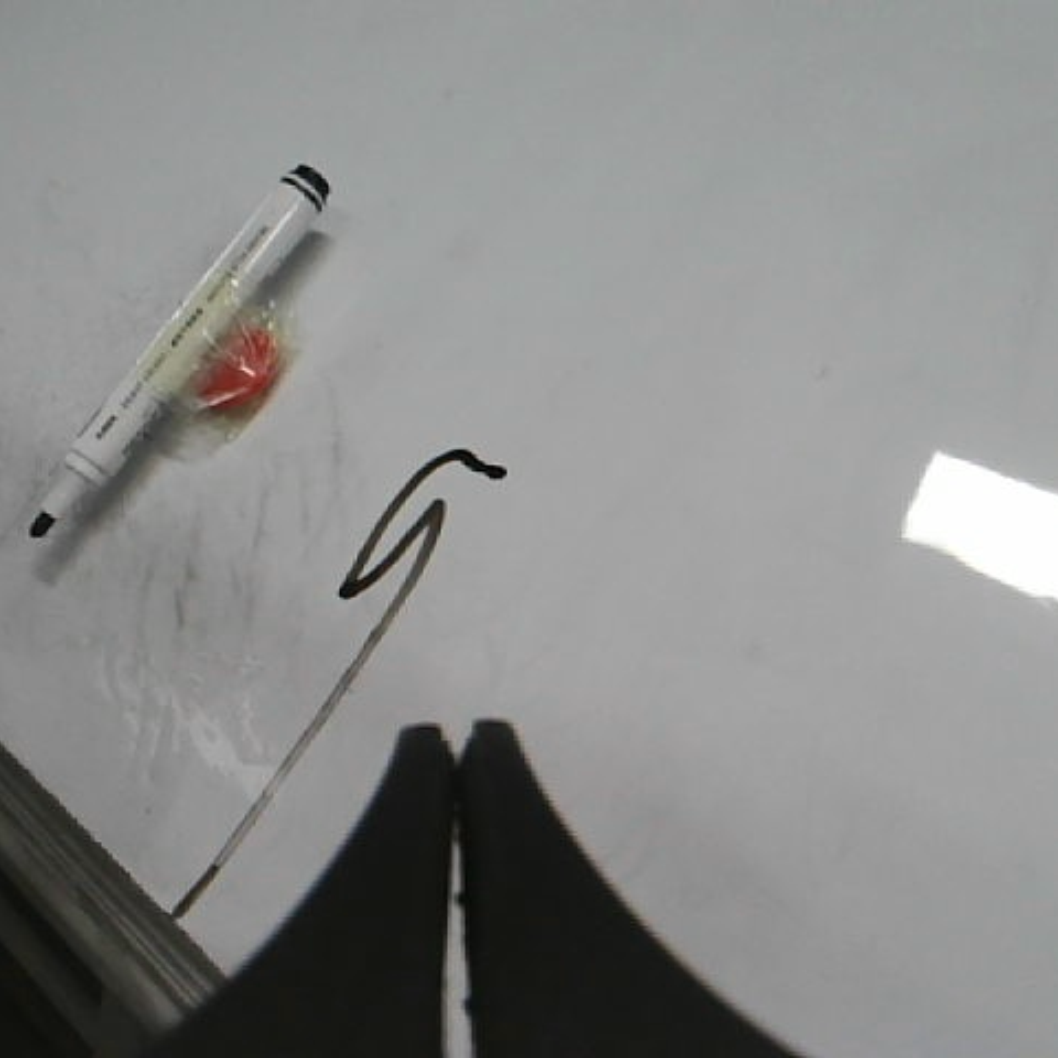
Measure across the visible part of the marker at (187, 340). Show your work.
Actual size ≈ 14.6 cm
Edges: (34, 536), (318, 174)
Size in pixels = √((318 − 34)² + (536 − 174)²) = 460 px
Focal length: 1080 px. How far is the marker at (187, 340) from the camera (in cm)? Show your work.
Distance from the camera = focal length × actual size / size in pixels = 1080 × 14.6 / 460 = 34.3 cm
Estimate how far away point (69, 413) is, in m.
0.362
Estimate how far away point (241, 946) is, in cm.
26.1
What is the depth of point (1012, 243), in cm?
27.9
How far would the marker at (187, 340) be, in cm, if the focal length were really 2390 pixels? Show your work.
Distance from the camera = focal length × actual size / size in pixels = 2390 × 14.6 / 460 = 75.9 cm
